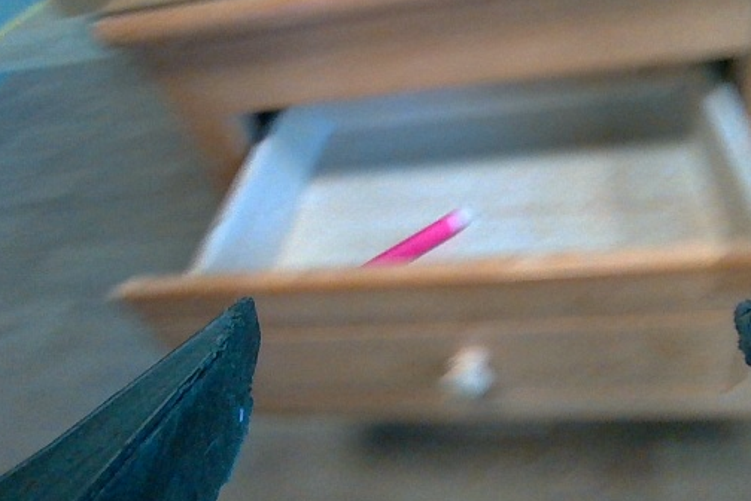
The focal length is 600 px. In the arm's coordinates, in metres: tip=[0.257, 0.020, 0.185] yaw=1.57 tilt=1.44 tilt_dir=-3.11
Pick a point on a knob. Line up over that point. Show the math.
Knob: pixel (470, 372)
Spot straight below the gripper: below the picture
Gap right in the picture ≈ -0.042 m
Gap up in the picture ≈ 0.126 m
Picture right, in the arm's axes = (cos(yaw), sin(yaw)) = (cos(1.57), sin(1.57)) = (0.001, 1.000)
Picture up, in the arm's axes = (-sin(yaw), cos(yaw)) = (-1.000, 0.001)
Move = gap right · picture right + gap up · picture up = -0.042 · (0.001, 1.000) + 0.126 · (-1.000, 0.001) = (-0.126, -0.042) m
Target = tip + move = (0.257, 0.020) + (-0.126, -0.042) = (0.131, -0.022) m
Length of the move = √((-0.126)² + (-0.042)²) = 0.133 m
Lined up already (within 0.02 m)? 0.133 ≥ 0.02, so no
